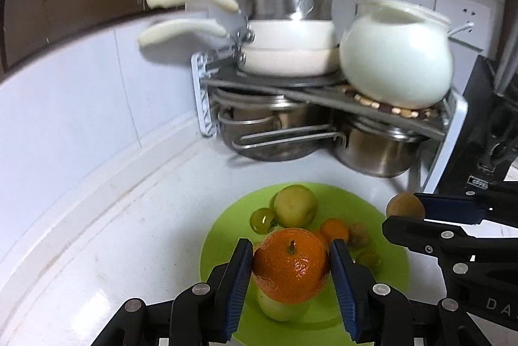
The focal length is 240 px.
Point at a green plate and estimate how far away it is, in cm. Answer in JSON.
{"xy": [317, 337], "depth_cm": 17.5}
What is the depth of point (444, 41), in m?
0.195
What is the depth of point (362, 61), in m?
0.236
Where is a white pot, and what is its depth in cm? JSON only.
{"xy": [394, 49], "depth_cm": 20.6}
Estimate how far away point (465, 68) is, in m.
0.318
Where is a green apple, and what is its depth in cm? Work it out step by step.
Pixel: (296, 205)
Endpoints: (273, 206), (317, 206)
Span in pixels = 317 - 273 = 44 px
Real span ≈ 5.0 cm
Distance from the camera = focal length × real span / span in pixels = 240 × 5.0 / 44 = 27.3 cm
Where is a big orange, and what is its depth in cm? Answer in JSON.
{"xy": [290, 262], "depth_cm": 10.6}
